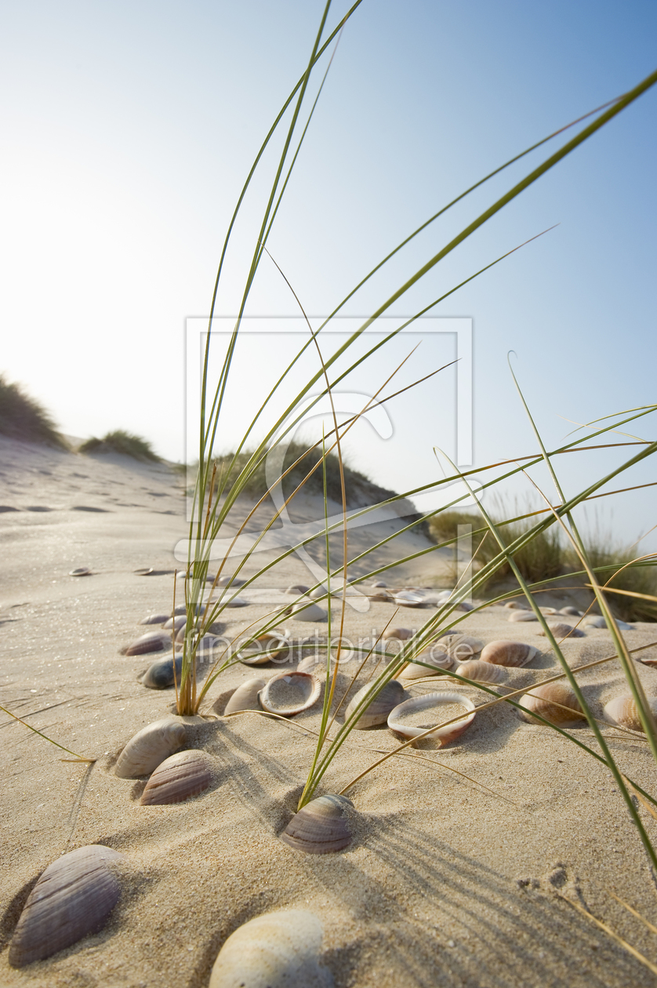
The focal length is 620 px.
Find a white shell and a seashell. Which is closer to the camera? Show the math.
White shell: pixel (428, 705), depth ≈ 35.2 cm
Seashell: pixel (67, 904), depth ≈ 21.0 cm
Compare the depths: 21.0 < 35.2
Answer: seashell
